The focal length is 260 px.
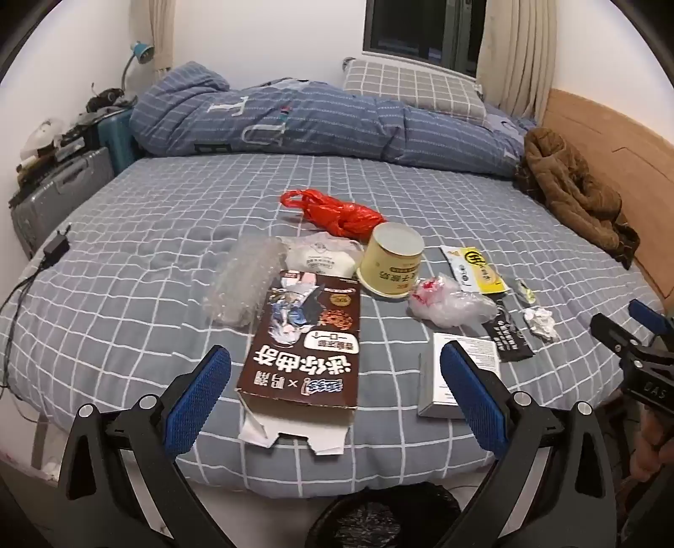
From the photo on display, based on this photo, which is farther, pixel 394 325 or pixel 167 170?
pixel 167 170

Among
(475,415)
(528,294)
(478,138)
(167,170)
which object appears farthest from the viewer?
(478,138)

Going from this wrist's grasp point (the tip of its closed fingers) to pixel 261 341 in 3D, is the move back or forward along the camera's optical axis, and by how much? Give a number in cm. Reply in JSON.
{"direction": "forward", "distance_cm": 7.5}

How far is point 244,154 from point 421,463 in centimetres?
94.7

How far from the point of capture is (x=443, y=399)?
0.178 metres

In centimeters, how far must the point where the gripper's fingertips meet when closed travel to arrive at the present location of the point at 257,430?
11.5

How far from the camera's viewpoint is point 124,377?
19.5 cm

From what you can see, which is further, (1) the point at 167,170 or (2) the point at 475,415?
(1) the point at 167,170

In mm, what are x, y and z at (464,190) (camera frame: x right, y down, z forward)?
(408, -272, 708)

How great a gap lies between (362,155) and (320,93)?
0.262m

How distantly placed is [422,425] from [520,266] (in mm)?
379

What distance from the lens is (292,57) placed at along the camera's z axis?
35.54 inches

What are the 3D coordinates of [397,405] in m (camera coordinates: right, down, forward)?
(0.058, 0.118, 0.213)

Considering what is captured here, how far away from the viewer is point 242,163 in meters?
0.723

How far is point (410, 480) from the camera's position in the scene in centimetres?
18.5

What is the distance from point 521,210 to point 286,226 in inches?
28.79

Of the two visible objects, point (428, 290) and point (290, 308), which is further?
point (428, 290)

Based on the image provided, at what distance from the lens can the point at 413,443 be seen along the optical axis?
7.52 inches

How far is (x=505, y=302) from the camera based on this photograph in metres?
0.329

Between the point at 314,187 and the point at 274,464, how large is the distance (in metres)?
0.554

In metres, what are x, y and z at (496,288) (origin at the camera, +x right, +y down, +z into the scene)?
(0.244, 0.018, 0.337)

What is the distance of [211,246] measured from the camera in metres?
0.369

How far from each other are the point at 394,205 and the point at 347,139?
0.368 m

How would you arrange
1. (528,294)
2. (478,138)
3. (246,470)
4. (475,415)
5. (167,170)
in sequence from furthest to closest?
(478,138) → (167,170) → (528,294) → (246,470) → (475,415)

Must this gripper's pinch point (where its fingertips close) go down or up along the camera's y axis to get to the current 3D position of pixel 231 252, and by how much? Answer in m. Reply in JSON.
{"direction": "up", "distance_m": 0.065}

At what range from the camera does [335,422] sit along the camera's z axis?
0.185 m

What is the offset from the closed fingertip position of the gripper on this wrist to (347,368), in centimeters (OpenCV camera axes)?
(1.0, 3.6, 6.1)
